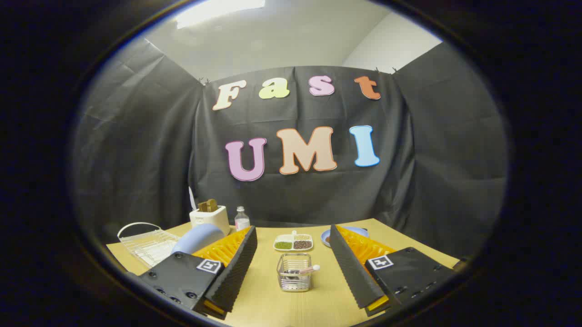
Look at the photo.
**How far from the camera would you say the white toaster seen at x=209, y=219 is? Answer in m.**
In this image, the depth of the white toaster seen at x=209, y=219 is roughly 0.490 metres.

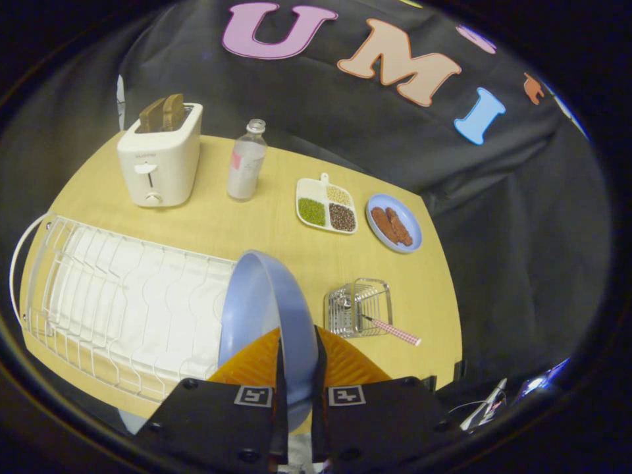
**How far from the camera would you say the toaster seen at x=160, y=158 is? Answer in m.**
In this image, the depth of the toaster seen at x=160, y=158 is roughly 0.249 metres.

